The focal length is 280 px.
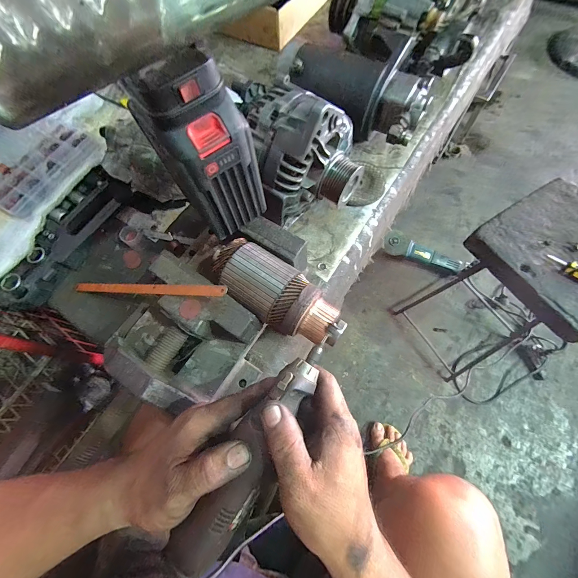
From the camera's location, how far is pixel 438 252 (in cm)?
103.0

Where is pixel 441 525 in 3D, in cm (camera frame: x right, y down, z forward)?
(15.9, 24.6, 29.5)

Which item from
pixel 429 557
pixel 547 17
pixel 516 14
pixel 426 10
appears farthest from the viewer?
pixel 547 17

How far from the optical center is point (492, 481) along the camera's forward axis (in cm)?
79.8

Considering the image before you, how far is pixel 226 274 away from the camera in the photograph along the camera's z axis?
1.068 feet

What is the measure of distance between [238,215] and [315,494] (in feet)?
0.894

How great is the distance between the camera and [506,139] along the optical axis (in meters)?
1.270

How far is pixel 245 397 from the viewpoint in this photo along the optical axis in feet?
0.836

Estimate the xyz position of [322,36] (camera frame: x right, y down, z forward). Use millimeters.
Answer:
(77, -584, 656)

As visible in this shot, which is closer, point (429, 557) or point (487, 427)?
point (429, 557)

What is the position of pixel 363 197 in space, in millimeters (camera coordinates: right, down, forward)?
(124, -153, 473)

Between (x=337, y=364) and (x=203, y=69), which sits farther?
(x=337, y=364)

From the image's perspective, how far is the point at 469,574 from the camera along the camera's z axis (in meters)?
0.272

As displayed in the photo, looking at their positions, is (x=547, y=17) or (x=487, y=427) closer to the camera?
(x=487, y=427)

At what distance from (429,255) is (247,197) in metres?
0.873

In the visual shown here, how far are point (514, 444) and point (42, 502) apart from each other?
3.570 ft

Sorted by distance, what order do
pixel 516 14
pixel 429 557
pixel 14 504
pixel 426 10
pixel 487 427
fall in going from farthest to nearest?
pixel 487 427
pixel 516 14
pixel 426 10
pixel 429 557
pixel 14 504

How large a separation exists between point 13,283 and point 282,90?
46.1 centimetres

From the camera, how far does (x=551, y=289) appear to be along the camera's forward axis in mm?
484

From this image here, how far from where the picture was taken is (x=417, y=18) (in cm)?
46.3

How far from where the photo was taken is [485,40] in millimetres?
619

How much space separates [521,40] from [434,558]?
86.92 inches

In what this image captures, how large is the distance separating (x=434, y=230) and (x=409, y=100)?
759 mm
